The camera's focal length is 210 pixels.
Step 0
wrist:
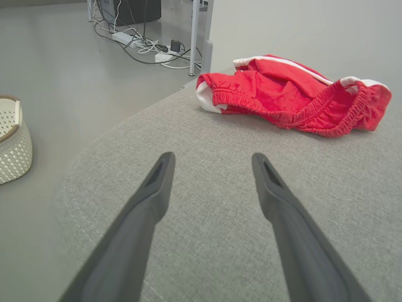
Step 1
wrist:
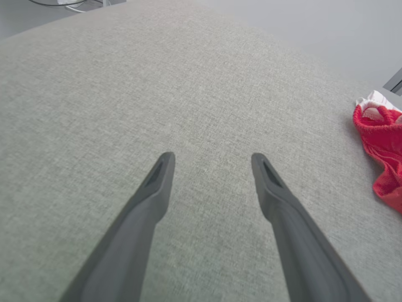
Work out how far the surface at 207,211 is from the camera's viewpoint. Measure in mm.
127
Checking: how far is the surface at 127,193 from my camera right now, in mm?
126
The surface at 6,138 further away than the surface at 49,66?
no
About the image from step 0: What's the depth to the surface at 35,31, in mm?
1555
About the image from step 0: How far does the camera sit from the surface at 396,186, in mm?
181
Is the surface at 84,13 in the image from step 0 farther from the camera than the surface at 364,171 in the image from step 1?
yes
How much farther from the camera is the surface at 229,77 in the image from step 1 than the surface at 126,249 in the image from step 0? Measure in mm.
148
